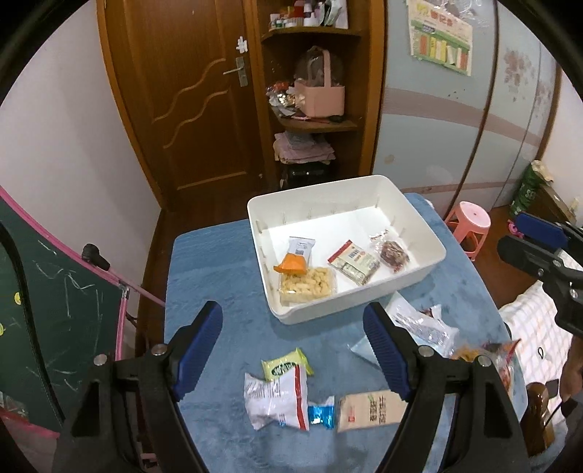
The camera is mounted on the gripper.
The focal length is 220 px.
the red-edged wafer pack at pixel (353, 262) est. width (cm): 8.2
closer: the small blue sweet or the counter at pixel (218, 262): small blue sweet
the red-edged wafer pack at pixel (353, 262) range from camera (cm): 40.2
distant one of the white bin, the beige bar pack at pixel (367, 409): white bin
